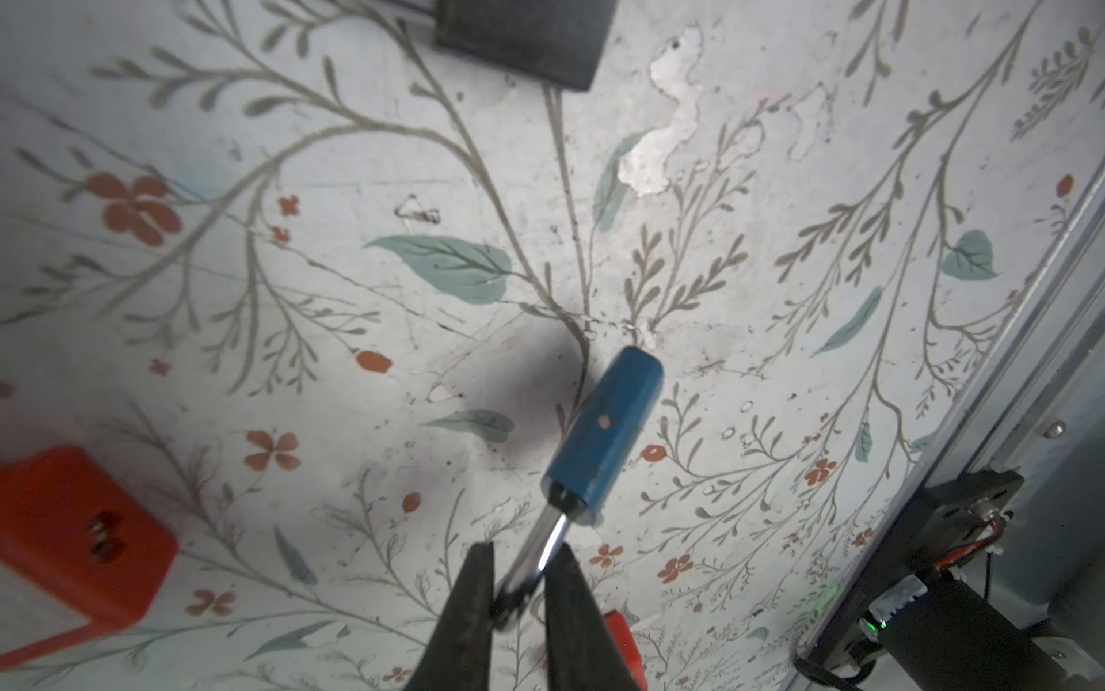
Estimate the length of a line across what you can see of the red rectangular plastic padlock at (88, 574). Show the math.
True size: about 3.9 cm
Opposite edges: (88, 459), (88, 640)
Apparent size = 640 - 459 = 181 px
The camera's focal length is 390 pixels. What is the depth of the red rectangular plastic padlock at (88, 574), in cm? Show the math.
Depth = focal length * true size / apparent size = 390 * 3.9 / 181 = 8.4 cm
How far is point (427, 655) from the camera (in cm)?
6.2
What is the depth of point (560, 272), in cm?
9.6
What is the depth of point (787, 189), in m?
0.101
